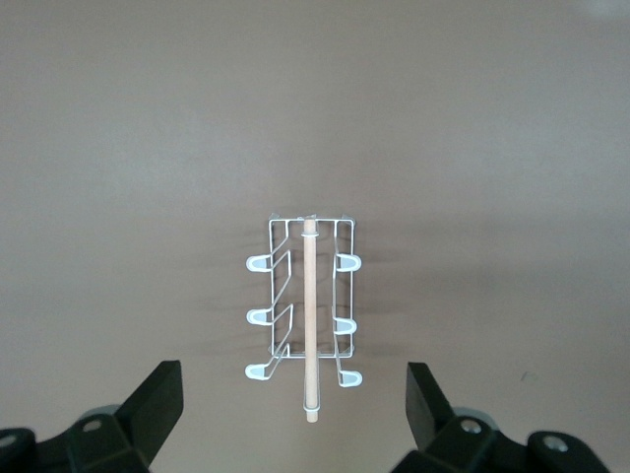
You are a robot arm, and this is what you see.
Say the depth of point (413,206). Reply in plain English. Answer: The estimated depth of point (413,206) from the camera is 60.9 cm.
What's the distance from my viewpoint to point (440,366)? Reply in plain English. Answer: The photo places point (440,366) at a depth of 64.4 cm.
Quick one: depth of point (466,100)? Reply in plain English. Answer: The camera is separated from point (466,100) by 58.8 cm.
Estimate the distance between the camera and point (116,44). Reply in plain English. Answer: The distance between the lens and point (116,44) is 57.6 cm.
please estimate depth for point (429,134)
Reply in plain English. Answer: Along the camera's viewing axis, point (429,134) is 59.4 cm out.
